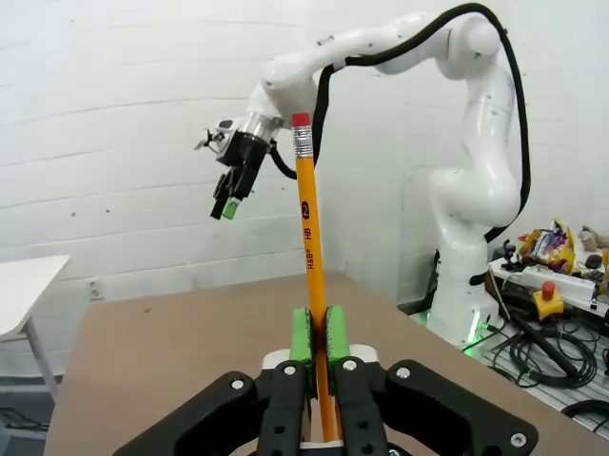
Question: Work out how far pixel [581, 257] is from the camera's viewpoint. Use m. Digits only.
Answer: 0.967

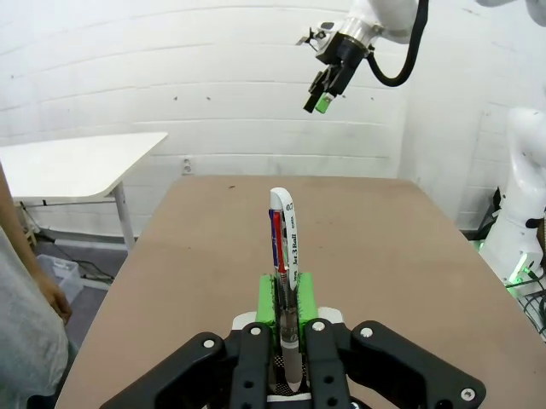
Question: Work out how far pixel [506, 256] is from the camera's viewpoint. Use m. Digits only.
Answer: 0.556

